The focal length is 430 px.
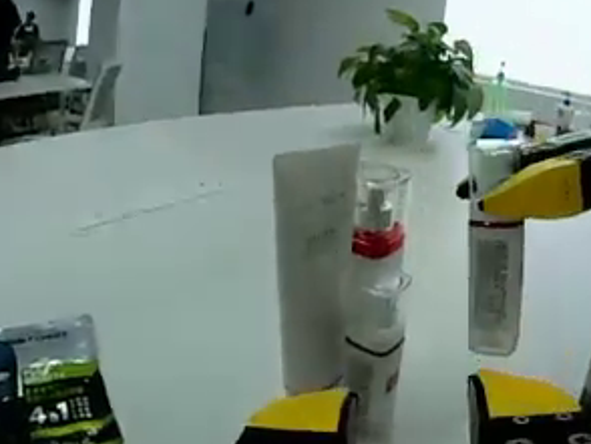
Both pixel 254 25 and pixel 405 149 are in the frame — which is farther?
pixel 254 25

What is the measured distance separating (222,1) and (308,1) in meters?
1.09

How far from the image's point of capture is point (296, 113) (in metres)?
1.42

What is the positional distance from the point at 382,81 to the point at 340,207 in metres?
0.93

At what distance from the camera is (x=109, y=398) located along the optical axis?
28.1 centimetres

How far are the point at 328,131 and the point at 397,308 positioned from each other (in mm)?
994

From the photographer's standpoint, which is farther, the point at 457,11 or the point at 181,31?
the point at 181,31

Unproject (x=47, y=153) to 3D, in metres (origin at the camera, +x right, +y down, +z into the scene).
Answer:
(-0.575, -0.132, 0.840)

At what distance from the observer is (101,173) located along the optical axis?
744 mm

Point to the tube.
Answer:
(312, 268)

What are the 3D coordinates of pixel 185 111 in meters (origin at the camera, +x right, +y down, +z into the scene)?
(-0.893, -0.832, 3.214)

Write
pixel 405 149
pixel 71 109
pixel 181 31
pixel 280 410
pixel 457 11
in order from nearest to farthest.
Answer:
pixel 280 410
pixel 405 149
pixel 457 11
pixel 71 109
pixel 181 31

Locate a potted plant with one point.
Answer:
(411, 75)

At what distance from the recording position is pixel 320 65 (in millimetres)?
3053

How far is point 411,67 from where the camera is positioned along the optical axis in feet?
3.28

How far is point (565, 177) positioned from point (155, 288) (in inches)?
15.09

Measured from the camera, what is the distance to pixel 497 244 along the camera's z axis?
19.4 cm

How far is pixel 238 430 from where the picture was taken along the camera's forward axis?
0.875ft

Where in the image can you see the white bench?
(39, 264)

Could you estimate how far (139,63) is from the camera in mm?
2816
